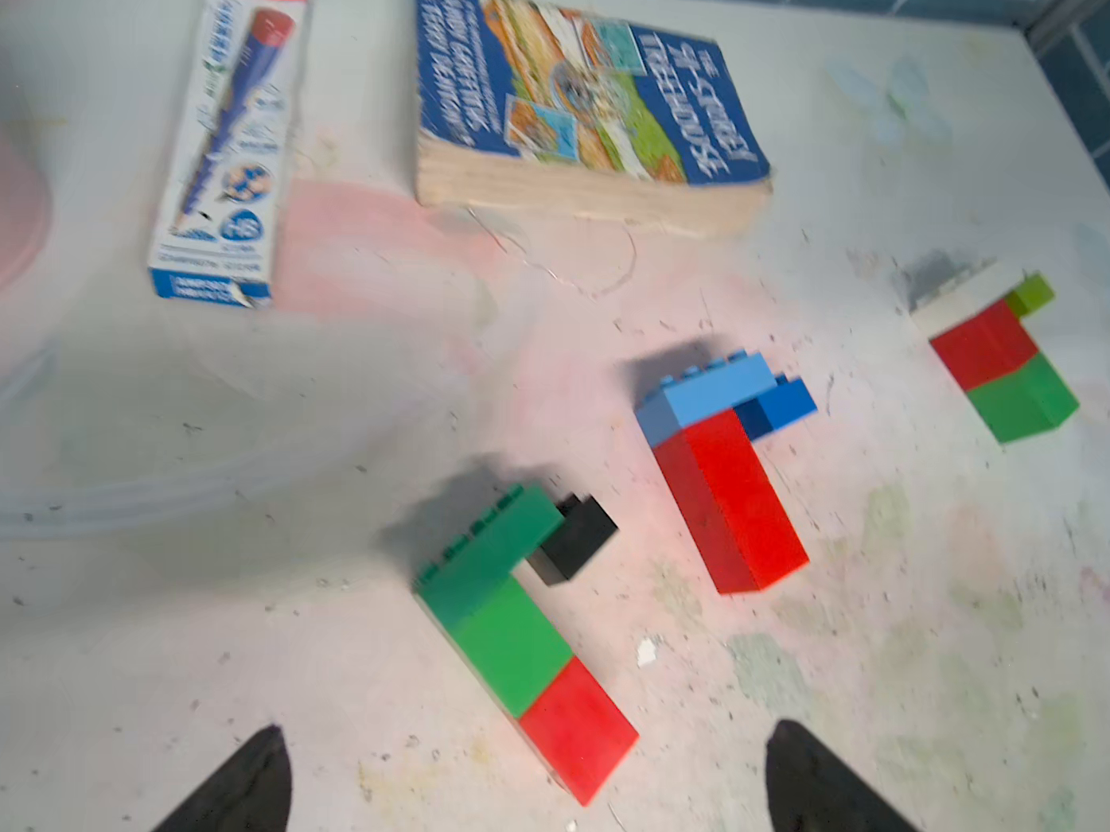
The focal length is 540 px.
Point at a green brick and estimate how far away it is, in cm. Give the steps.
Position in the image: (516, 650)
Endpoints: (480, 605), (545, 688)
Size in the image = √((545 − 480)² + (688 − 605)²) = 105 px
Physical size ≈ 3.9 cm
Distance = focal length × physical size ÷ size in the image = 540 × 3.9 ÷ 105 = 20.1 cm
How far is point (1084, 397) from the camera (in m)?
0.38
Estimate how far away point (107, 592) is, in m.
0.20
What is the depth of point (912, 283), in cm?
36.8
